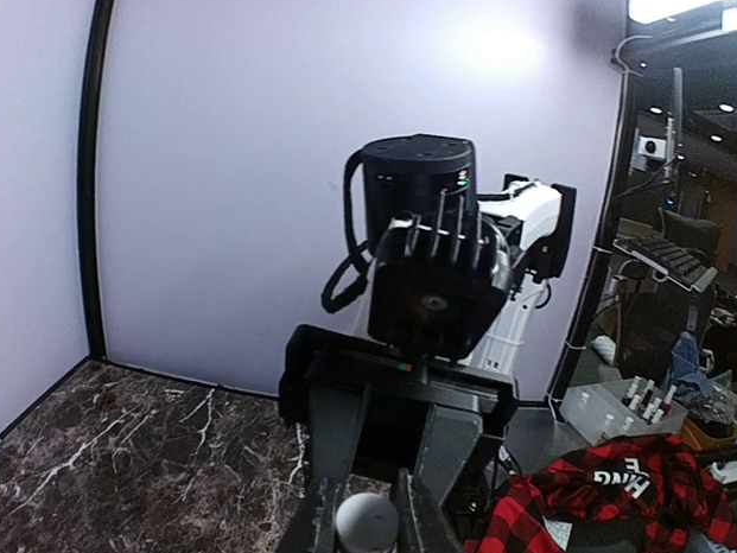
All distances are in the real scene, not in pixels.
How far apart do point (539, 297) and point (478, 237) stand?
0.449m

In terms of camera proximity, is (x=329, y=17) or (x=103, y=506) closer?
(x=103, y=506)

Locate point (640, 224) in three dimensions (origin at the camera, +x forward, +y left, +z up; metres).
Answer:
(0.656, -0.519, 0.098)

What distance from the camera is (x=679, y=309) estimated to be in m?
1.263

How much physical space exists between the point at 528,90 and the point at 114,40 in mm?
788

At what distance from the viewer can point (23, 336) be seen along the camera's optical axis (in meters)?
0.539

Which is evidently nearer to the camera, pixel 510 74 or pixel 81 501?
pixel 81 501

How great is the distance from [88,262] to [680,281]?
3.716 feet

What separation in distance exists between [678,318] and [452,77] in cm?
133.9

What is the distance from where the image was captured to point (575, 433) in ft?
2.345

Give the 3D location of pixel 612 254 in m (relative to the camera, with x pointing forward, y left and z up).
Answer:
(0.683, -0.467, 0.042)

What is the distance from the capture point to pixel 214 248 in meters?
0.721

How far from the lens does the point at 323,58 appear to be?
0.616 metres

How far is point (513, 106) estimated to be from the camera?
0.630 metres

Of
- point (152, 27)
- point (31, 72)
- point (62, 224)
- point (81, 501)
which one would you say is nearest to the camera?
point (81, 501)

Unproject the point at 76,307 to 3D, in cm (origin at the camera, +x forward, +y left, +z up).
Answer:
(70.6, 61.5, -6.6)

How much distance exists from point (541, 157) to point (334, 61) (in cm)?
39.4

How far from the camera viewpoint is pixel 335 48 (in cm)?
61.0

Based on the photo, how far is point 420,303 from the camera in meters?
0.109

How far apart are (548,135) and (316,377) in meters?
0.660

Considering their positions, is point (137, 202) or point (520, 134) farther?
point (137, 202)

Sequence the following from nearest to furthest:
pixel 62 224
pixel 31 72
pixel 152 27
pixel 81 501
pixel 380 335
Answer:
pixel 380 335 < pixel 81 501 < pixel 31 72 < pixel 152 27 < pixel 62 224

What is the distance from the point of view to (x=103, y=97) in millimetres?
634
